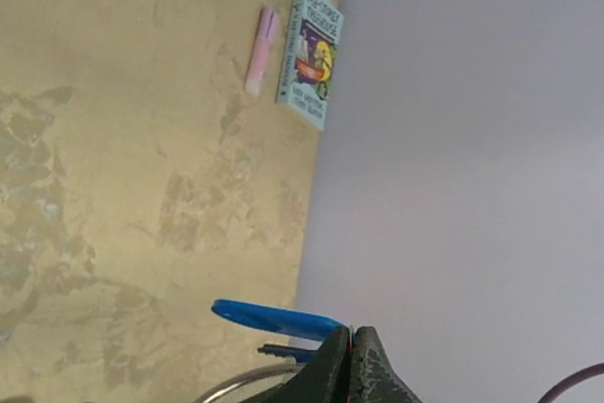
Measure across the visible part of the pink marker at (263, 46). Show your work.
Actual size ≈ 11.9 cm
Endpoints: (252, 95), (272, 8)
Size in the image = sqrt((272 - 252)^2 + (95 - 8)^2) = 89 px
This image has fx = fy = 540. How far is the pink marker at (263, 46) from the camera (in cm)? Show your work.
Depth = focal length * actual size / size in the image = 540 * 11.9 / 89 = 72.2 cm
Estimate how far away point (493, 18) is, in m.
0.945
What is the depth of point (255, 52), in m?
0.690
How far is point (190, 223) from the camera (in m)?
0.615
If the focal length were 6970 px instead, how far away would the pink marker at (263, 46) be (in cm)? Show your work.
Depth = focal length * actual size / size in the image = 6970 * 11.9 / 89 = 931.9 cm
